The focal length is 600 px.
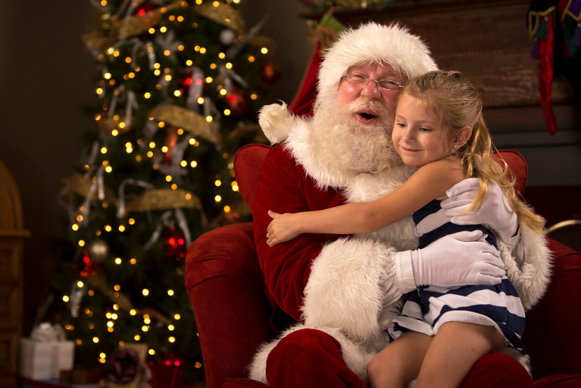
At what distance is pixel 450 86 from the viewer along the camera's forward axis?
164cm

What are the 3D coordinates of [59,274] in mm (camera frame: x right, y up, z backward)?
(-1344, -465, -3444)

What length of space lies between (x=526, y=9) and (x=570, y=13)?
0.91 feet

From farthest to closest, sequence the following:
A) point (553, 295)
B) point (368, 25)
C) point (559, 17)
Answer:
point (559, 17) → point (368, 25) → point (553, 295)

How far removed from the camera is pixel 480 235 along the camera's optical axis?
1598 mm

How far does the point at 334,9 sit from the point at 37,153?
2158mm

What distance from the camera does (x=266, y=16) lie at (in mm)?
4187

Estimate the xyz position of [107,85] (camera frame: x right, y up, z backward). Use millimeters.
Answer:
(-1098, 650, -3545)

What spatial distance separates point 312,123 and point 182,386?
1.88m

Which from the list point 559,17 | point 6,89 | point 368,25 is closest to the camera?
point 368,25

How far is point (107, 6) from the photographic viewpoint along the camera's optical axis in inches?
140

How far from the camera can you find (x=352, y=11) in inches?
134

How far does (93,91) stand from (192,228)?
1675 mm

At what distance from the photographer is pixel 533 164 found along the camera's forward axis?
3181mm

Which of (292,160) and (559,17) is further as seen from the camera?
(559,17)

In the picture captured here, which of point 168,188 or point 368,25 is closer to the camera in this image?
point 368,25

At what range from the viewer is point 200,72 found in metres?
3.38

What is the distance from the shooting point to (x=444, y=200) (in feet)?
5.40

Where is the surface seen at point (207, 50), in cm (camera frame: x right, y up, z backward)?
(-47, 83, -341)

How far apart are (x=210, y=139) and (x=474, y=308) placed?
213 centimetres

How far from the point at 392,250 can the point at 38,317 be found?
8.66 ft

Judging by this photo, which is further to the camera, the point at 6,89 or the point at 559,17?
the point at 6,89

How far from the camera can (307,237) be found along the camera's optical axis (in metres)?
1.74
